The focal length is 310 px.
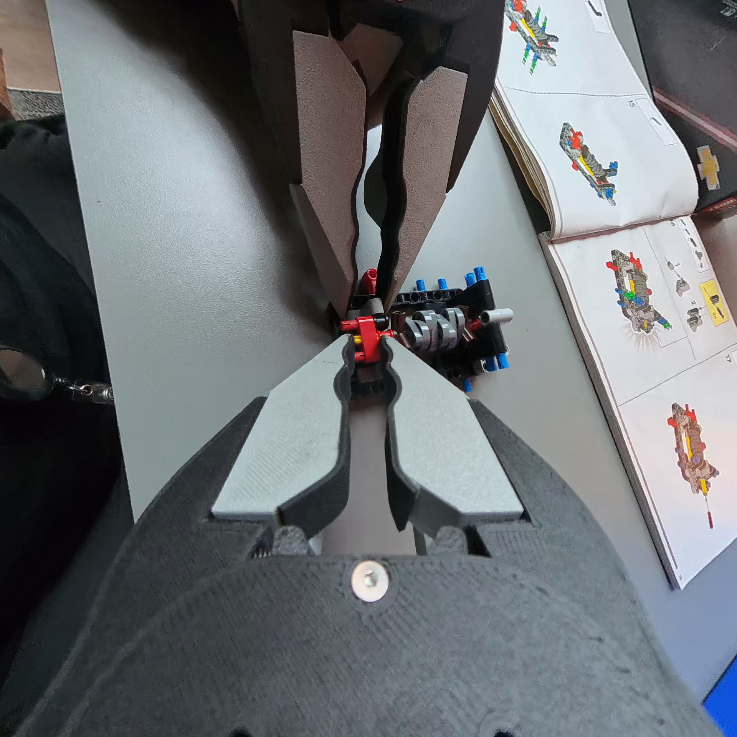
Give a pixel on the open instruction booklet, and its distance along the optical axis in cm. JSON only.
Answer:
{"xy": [622, 319], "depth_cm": 24.0}

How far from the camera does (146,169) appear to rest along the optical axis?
15.6 cm

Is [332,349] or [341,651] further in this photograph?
[332,349]

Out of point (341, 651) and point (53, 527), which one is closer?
point (341, 651)

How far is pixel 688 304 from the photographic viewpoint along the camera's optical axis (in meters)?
0.270

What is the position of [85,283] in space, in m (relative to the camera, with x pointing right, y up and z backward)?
(-0.202, 0.060, -0.221)

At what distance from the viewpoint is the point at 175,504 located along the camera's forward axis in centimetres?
6.5

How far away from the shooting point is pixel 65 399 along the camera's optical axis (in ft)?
0.562

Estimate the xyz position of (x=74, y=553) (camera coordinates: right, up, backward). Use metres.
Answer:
(-0.189, -0.119, -0.199)

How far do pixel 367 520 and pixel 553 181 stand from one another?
0.266 meters

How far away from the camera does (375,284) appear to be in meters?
0.162

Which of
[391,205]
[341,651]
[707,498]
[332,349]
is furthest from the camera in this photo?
[707,498]

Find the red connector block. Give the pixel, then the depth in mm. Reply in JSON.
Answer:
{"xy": [367, 333], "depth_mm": 150}

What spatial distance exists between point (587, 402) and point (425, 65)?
0.224 metres

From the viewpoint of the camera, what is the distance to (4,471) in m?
0.141

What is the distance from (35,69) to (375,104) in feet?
3.922

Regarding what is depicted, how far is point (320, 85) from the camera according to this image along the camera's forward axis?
104 mm

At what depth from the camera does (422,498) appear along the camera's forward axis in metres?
0.068

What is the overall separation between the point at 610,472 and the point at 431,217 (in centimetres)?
21.8
